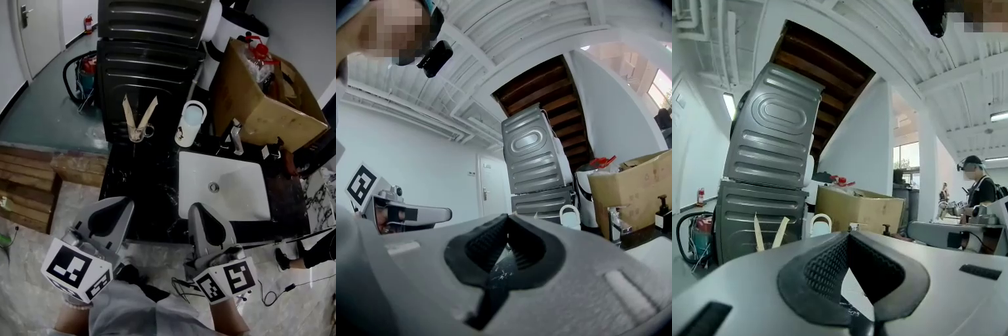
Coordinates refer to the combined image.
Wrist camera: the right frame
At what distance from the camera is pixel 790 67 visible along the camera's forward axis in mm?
1262

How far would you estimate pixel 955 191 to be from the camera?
12.102 ft

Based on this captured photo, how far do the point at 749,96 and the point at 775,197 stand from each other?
0.65 metres

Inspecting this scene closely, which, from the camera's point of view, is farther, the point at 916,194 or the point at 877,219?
the point at 916,194

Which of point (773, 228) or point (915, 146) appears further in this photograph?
point (915, 146)

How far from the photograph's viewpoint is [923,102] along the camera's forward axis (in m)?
1.68

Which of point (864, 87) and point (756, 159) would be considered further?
point (864, 87)

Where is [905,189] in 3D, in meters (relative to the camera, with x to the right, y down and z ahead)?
(0.870, 0.275, 1.521)

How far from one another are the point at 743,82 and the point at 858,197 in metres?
2.69

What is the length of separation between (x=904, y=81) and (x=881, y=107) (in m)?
0.53

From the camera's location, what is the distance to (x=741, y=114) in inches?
23.72

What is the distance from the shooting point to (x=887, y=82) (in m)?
1.47

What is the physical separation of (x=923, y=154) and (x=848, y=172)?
3.964 feet

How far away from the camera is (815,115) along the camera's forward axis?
88.0cm

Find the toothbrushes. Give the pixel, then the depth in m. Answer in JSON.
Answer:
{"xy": [758, 232], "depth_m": 0.339}

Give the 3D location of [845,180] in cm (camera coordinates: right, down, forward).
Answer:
(4.0, 10.0, 100.4)

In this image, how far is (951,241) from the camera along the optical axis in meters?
0.11

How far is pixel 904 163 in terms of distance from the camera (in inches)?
186.42
